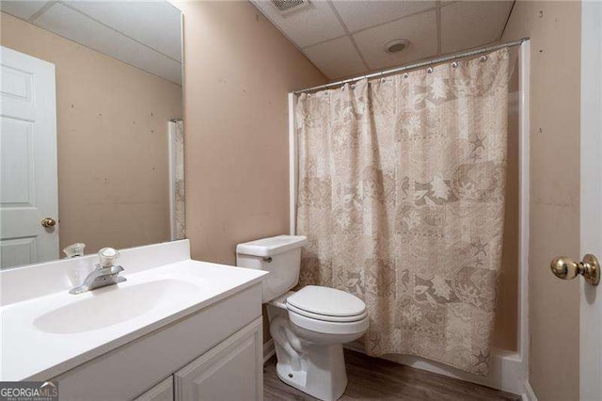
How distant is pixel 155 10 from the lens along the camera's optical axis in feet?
3.62

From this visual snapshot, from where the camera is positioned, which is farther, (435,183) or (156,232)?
(435,183)

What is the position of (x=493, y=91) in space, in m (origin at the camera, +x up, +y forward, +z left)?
(0.58, 1.36, -1.02)

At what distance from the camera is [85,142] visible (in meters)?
0.88

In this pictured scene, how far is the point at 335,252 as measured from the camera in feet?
5.75

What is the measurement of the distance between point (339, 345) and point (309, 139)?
4.42 ft

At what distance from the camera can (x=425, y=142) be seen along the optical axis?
1.49 meters

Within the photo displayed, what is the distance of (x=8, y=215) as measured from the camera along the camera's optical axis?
72 cm

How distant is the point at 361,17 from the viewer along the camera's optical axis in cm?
167

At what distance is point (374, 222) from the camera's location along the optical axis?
1.59 m

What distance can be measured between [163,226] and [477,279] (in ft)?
5.27

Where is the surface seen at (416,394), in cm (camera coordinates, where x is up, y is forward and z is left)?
(-105, 139, -62)

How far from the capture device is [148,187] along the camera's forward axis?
108 centimetres

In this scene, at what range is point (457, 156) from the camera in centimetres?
142

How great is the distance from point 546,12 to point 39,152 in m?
1.98

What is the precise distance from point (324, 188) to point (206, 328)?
125 centimetres

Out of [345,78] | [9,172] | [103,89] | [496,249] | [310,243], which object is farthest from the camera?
[345,78]

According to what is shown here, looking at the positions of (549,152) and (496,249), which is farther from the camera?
(496,249)

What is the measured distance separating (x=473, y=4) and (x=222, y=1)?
1485 mm

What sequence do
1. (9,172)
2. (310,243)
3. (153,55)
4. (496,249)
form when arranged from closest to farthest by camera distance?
(9,172), (153,55), (496,249), (310,243)

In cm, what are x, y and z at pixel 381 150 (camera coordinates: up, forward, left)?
(32, 163, -51)

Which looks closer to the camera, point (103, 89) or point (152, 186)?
point (103, 89)

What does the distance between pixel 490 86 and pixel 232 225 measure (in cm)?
158
